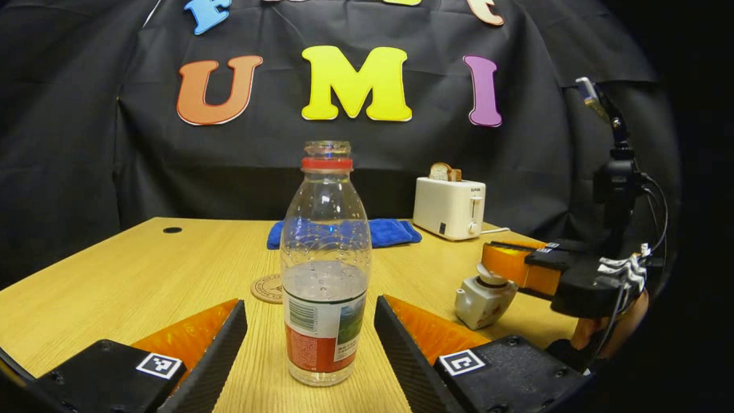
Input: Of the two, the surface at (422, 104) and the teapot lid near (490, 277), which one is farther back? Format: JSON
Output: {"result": "surface at (422, 104)"}
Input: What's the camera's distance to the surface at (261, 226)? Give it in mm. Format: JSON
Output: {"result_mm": 619}
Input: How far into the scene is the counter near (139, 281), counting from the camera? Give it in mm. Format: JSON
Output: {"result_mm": 252}
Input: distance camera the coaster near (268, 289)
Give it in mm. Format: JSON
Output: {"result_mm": 315}
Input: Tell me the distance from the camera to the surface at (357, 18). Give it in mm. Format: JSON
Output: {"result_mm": 636}
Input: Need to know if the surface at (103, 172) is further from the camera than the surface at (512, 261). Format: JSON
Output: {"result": true}
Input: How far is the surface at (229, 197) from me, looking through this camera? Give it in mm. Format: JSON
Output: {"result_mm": 662}
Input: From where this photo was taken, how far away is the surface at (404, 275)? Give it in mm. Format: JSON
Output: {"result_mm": 404}
